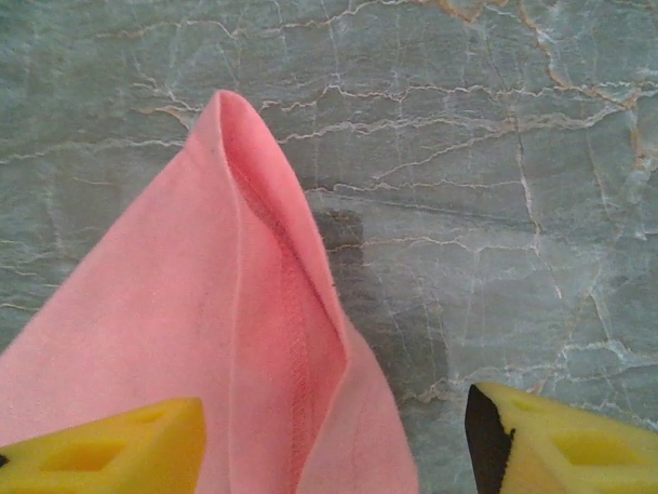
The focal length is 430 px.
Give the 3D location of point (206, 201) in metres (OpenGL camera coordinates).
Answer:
(-0.035, 0.013, -0.122)

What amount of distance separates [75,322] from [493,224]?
0.411 ft

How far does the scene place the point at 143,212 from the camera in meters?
0.122

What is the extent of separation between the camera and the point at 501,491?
0.075 metres

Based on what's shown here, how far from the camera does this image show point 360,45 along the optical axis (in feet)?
0.410

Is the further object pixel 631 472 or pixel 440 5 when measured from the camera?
pixel 440 5

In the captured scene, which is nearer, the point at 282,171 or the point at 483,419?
the point at 483,419

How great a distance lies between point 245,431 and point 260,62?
0.352ft

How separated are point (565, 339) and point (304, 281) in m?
0.081

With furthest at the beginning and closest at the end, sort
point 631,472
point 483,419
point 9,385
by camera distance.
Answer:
point 9,385
point 483,419
point 631,472

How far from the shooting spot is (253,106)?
0.407ft

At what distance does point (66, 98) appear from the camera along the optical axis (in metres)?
0.122

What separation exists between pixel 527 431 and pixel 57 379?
0.121 meters

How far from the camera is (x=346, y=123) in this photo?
125mm

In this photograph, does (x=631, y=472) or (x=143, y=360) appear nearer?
(x=631, y=472)

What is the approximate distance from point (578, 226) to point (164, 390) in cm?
13.1

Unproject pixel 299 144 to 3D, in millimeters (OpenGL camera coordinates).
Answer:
(-9, 30, -125)

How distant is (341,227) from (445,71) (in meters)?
0.056

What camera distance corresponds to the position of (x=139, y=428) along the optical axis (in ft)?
0.245

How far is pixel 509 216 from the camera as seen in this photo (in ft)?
0.416

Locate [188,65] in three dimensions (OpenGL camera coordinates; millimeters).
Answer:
(-41, 53, -123)

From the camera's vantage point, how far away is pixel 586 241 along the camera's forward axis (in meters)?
0.128

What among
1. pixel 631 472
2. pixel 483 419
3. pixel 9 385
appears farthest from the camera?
pixel 9 385
